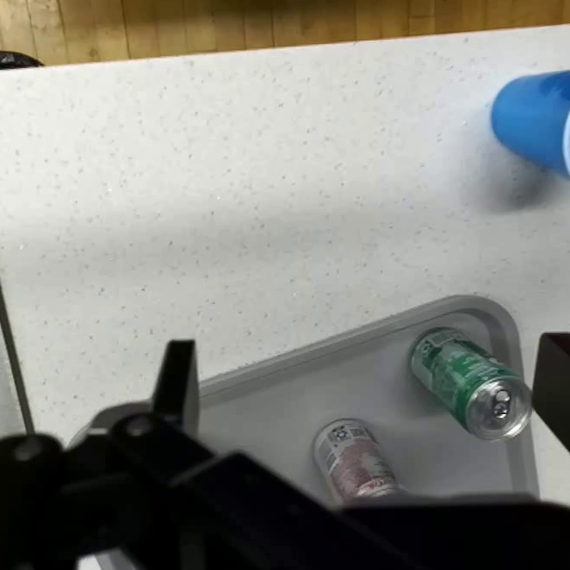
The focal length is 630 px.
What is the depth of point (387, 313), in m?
0.543
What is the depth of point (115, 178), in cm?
46.6
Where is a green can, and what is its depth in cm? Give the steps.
Pixel: (460, 374)
Edge pixels: (416, 343), (524, 427)
Span in the image = sqrt((524 - 416)^2 + (427 - 343)^2) = 137 px
Physical span: about 10.9 cm
Distance = focal length * physical span / span in the image = 630 * 10.9 / 137 = 50.1 cm
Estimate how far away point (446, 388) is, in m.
0.488
